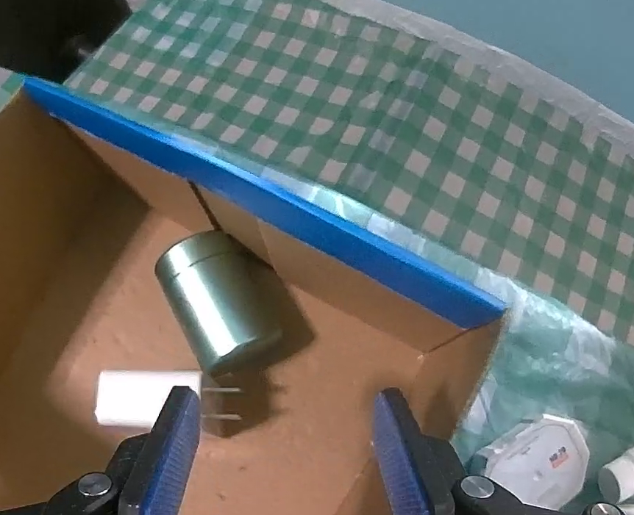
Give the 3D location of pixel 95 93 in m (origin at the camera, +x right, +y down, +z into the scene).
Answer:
(-0.400, -0.309, 0.724)

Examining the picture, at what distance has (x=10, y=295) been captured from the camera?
220 millimetres

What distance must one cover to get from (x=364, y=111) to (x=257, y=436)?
1.850ft

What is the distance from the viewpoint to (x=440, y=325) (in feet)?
0.543

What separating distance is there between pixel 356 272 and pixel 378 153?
50.9 centimetres

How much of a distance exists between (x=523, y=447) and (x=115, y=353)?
9.05 inches

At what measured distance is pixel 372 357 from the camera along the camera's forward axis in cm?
23.4

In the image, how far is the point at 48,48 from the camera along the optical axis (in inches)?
34.55

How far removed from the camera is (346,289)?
0.638 ft

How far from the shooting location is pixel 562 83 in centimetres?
63.7

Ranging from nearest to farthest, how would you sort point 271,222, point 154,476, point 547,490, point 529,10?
point 154,476 → point 271,222 → point 547,490 → point 529,10

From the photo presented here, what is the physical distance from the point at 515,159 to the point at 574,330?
1.602 ft

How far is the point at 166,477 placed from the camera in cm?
7.7

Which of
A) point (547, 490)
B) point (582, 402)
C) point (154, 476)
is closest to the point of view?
point (154, 476)

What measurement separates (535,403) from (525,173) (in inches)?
20.27

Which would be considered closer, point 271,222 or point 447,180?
point 271,222

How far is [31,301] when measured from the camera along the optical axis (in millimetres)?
241

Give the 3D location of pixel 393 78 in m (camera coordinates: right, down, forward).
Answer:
(0.125, -0.288, 0.686)

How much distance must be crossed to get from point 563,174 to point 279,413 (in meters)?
0.628

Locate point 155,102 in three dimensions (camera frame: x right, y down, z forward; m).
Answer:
(-0.275, -0.273, 0.720)

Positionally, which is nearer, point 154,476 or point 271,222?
point 154,476

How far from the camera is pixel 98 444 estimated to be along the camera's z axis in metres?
0.221

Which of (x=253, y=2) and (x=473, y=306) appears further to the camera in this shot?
(x=253, y=2)
